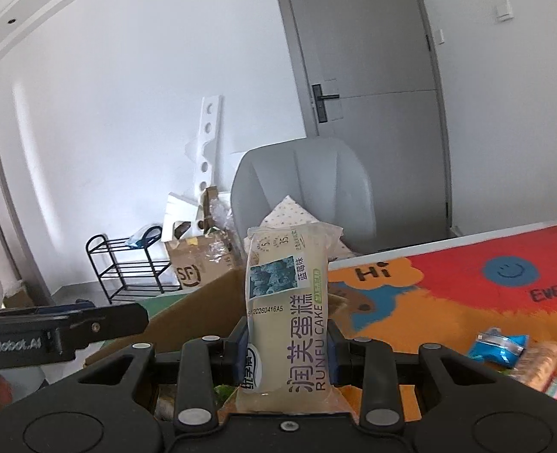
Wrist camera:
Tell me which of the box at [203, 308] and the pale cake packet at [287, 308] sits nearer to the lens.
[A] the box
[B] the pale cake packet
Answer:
[B] the pale cake packet
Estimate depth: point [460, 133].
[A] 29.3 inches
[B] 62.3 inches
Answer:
[B] 62.3 inches
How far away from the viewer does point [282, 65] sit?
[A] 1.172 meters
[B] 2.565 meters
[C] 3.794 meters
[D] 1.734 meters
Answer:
[D] 1.734 meters
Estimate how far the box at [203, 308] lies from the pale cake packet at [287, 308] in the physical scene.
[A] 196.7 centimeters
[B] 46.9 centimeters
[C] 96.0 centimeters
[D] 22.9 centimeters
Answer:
[D] 22.9 centimeters
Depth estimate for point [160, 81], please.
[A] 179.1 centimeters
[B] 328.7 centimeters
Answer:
[A] 179.1 centimeters
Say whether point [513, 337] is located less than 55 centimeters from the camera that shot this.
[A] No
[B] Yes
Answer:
[B] Yes
